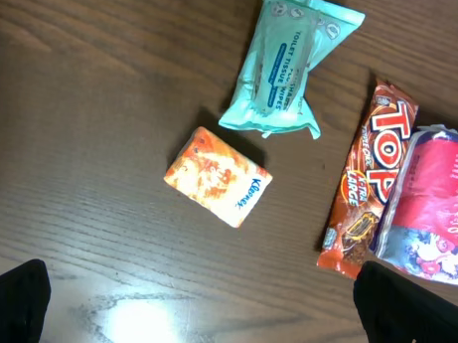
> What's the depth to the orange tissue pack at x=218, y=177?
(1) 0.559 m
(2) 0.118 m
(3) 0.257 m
3
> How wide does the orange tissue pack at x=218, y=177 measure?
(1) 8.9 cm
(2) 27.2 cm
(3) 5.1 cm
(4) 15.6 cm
3
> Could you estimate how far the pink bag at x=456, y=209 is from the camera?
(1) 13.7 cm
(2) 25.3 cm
2
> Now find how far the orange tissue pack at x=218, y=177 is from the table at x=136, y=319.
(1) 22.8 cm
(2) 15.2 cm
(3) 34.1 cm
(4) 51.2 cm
2
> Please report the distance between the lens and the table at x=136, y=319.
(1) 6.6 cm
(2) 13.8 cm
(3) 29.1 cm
3
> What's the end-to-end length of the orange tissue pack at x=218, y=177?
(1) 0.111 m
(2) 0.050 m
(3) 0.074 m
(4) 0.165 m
3
